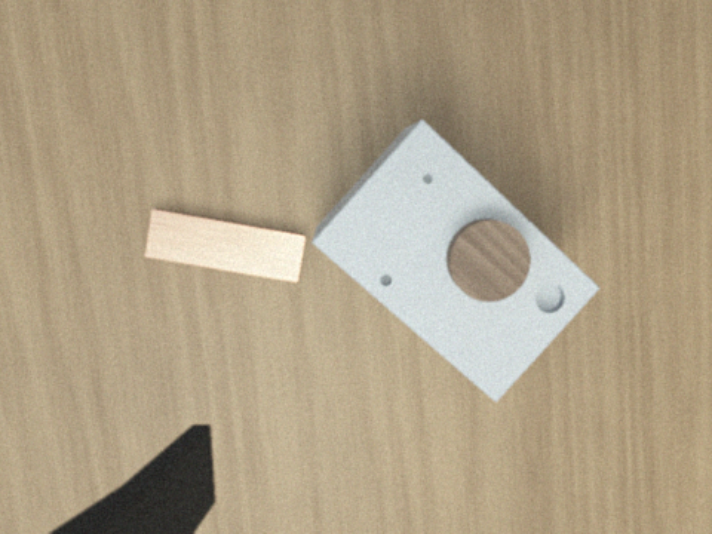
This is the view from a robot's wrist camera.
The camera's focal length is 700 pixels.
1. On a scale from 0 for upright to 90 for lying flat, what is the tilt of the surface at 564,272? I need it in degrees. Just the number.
90
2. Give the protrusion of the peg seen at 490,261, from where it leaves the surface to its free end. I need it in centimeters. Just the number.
1
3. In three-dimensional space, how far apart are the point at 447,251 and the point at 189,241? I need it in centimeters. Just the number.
13
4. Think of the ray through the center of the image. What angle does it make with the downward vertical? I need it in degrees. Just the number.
8
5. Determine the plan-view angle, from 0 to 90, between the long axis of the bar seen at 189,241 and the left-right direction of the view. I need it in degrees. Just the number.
10
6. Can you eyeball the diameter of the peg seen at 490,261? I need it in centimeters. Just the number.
3
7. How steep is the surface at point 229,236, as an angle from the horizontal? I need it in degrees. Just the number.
0
